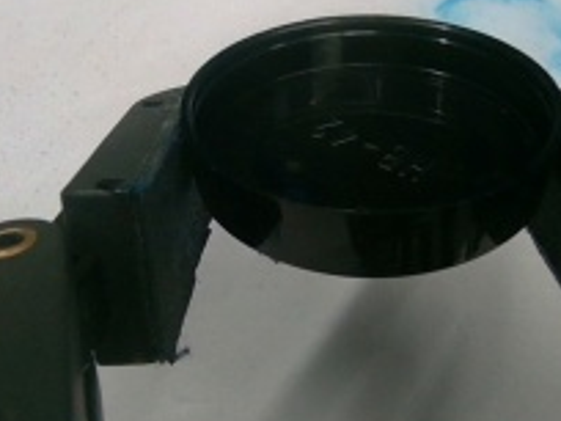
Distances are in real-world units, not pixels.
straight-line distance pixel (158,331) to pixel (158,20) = 13.4 cm.
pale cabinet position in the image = Not found.
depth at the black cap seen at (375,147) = 9.1 cm.
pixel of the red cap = No red cap in this image.
